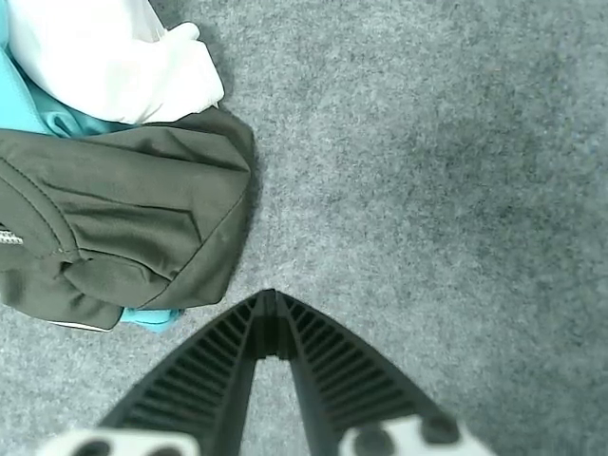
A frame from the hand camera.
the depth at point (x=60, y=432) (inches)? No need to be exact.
Maybe 10 in.
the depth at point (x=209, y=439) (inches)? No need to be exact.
Maybe 3 in.
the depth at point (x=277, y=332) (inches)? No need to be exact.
Maybe 5 in.
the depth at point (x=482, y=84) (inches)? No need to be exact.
Maybe 9 in.
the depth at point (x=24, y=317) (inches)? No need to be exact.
Maybe 10 in.
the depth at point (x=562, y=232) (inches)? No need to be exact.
Maybe 9 in.
